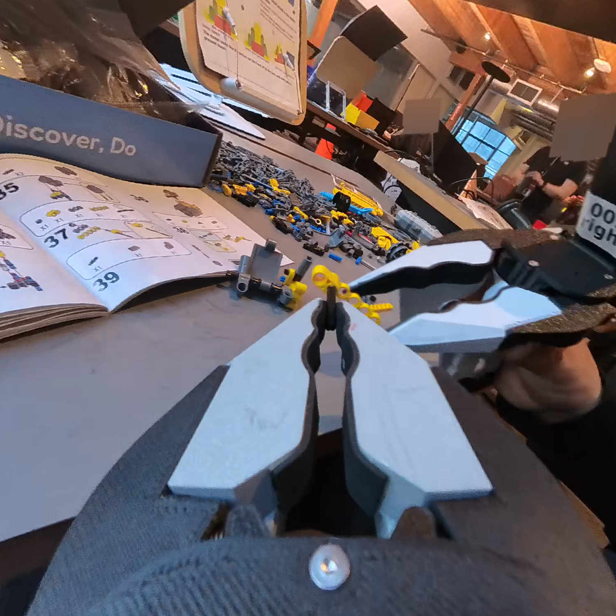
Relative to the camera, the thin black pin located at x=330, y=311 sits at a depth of 13.6cm.
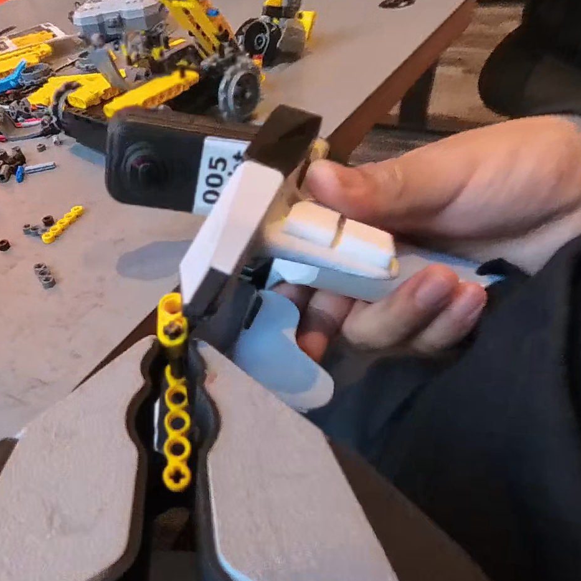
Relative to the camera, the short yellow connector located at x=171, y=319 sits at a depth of 12.8cm.
